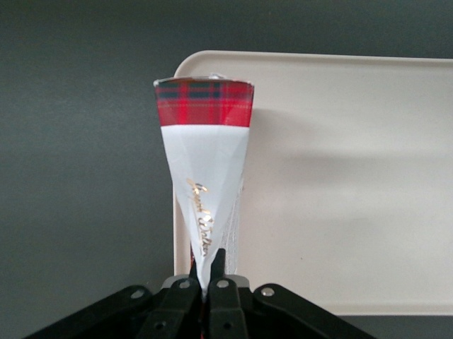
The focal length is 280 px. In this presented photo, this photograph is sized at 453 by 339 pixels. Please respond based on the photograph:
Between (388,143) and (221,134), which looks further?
(388,143)

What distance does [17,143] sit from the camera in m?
0.269

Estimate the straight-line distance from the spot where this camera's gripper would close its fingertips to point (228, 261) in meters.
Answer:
0.116

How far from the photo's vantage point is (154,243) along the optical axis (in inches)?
11.40

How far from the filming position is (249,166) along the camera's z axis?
275 mm

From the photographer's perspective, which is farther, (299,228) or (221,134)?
(299,228)

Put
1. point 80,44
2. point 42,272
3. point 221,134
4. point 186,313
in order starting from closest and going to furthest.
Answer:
point 186,313, point 221,134, point 80,44, point 42,272

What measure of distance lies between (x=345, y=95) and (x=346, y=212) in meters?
0.118

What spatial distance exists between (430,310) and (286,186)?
22.0cm

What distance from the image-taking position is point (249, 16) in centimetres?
25.2

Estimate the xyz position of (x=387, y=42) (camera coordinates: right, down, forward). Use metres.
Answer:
(0.151, -0.124, 0.258)

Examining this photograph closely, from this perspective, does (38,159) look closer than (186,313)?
No

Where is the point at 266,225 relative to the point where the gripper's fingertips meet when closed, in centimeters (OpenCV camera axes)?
(5.1, 0.2, 12.2)

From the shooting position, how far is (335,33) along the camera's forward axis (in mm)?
256

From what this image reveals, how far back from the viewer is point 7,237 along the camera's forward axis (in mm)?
286

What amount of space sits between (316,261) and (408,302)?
116 mm

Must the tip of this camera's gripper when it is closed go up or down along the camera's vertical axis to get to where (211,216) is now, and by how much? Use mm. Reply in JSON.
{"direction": "up", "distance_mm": 33}

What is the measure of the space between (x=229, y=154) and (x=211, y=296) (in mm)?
60

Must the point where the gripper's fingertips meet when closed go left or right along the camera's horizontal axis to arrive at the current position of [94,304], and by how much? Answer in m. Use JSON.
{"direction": "left", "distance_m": 0.038}

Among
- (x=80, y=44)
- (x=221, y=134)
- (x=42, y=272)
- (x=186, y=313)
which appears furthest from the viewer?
(x=42, y=272)

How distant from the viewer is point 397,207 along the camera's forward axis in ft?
0.935

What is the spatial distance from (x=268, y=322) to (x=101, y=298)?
0.854 ft

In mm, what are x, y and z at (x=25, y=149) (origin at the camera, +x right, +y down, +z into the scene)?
(-202, -24, 270)

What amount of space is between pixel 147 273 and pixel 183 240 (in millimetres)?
55

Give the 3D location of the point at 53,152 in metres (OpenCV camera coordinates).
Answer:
(-0.174, -0.021, 0.271)

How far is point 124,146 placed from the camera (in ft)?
0.891

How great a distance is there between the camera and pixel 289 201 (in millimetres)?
282
